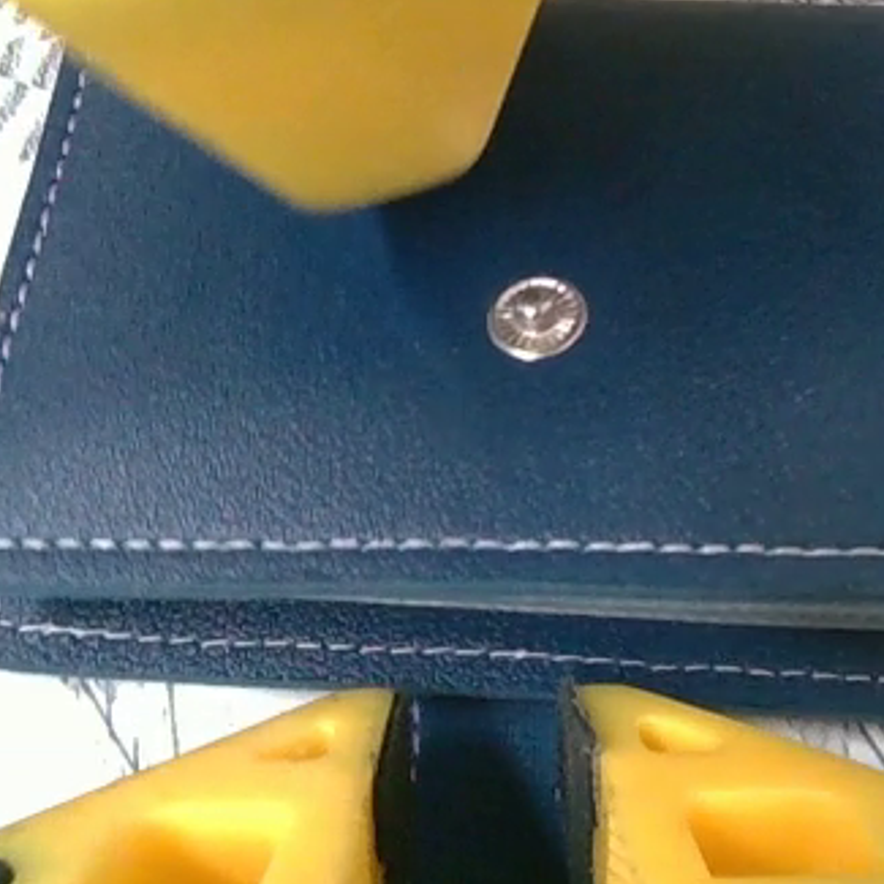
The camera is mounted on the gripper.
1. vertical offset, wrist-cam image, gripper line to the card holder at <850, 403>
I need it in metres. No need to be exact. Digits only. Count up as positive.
0.03
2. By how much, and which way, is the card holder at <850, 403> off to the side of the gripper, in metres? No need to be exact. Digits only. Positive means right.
0.03
